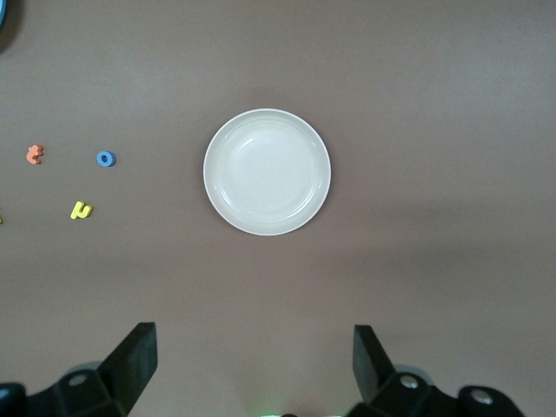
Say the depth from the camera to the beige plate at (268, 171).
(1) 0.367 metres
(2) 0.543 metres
2

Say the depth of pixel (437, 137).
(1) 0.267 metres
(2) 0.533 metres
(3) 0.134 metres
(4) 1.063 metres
2

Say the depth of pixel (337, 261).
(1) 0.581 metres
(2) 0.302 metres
1

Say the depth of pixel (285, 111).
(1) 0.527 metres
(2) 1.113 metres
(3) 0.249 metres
1

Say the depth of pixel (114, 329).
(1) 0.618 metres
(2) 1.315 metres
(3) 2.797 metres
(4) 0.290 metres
1

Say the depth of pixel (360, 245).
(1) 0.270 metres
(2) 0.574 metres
2

